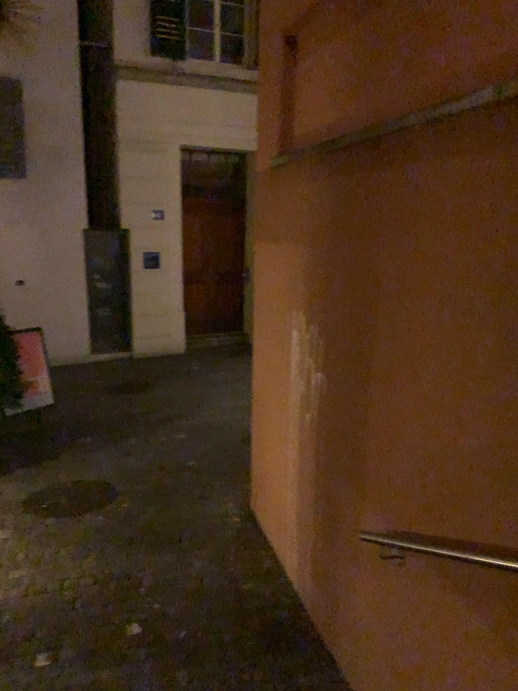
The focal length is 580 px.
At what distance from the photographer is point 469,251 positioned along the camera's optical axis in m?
1.69

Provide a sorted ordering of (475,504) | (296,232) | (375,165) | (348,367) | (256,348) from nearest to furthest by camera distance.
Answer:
(475,504) < (375,165) < (348,367) < (296,232) < (256,348)

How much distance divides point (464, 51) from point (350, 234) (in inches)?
32.2

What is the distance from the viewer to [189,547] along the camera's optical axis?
150 inches

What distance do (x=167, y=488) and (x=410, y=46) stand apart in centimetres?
368

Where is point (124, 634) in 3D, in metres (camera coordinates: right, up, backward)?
(-0.70, -1.56, -3.02)

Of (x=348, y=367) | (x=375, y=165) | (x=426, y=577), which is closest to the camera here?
(x=426, y=577)

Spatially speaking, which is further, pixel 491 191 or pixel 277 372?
pixel 277 372

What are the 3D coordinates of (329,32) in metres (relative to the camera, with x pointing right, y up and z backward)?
(0.35, 1.51, -2.84)

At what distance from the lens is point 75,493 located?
4602 millimetres

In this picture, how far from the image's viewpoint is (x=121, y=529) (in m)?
4.05

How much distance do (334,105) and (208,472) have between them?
3.28 meters

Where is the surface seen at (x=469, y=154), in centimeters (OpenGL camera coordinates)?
(62, 54, -168)

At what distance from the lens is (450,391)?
5.93 feet

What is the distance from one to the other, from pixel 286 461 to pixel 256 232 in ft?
4.85

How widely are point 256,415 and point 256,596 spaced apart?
1117 mm

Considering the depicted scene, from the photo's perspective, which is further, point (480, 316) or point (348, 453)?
point (348, 453)

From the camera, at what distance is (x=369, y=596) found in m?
2.41

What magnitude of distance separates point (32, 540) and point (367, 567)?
2.51 meters

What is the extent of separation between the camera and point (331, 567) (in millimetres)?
2768

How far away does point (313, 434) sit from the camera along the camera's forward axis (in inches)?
116

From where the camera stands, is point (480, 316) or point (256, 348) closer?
point (480, 316)

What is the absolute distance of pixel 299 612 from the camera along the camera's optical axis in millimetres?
3184
